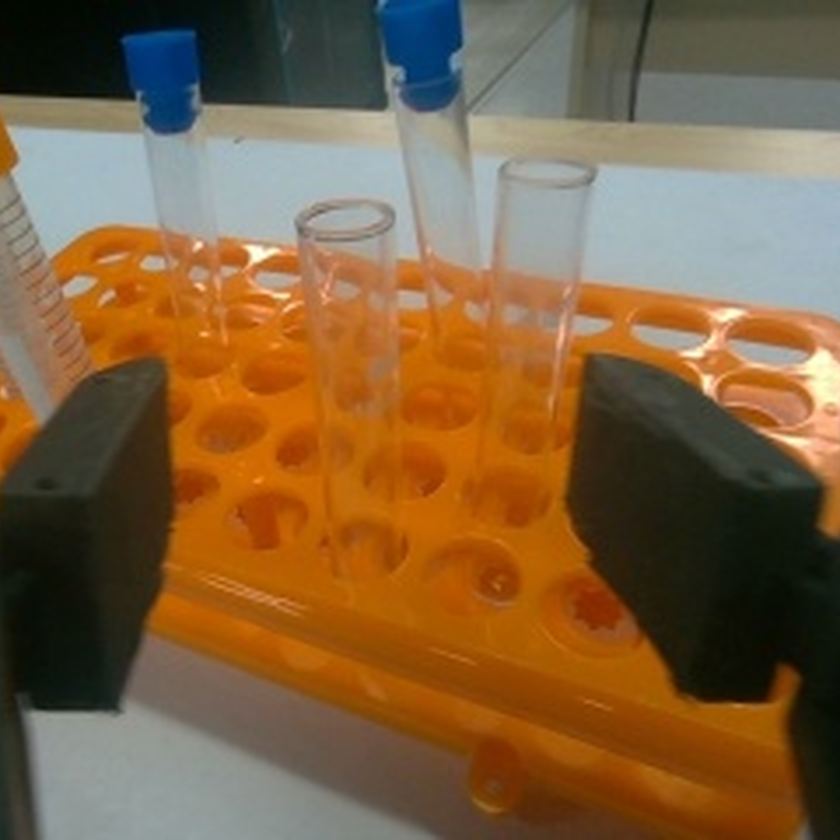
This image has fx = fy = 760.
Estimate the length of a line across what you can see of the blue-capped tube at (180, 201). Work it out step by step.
True size ≈ 1.4 cm
Opposite edges: (157, 205), (212, 197)
Size in pixels = √((212 − 157)² + (205 − 197)²) = 56 px
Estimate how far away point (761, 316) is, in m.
0.187
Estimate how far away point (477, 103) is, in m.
2.221
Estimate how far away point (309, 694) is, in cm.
16.6
